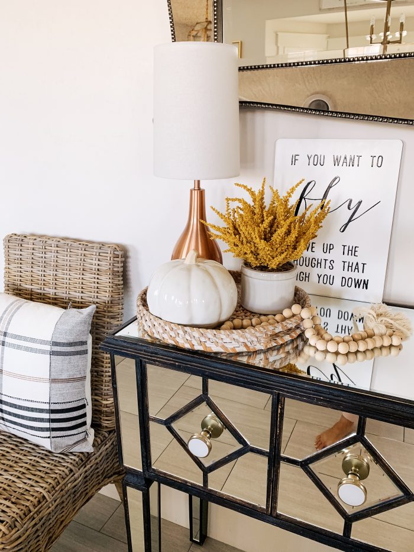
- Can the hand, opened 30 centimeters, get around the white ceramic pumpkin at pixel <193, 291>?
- Yes
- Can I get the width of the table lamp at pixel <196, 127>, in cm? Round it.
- 20 centimeters
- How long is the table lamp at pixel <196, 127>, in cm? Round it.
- 50 centimeters
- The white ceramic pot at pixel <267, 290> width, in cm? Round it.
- 13 centimeters
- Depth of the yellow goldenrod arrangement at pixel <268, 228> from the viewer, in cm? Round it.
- 155 centimeters
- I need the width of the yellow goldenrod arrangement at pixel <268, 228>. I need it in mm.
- 261 millimeters
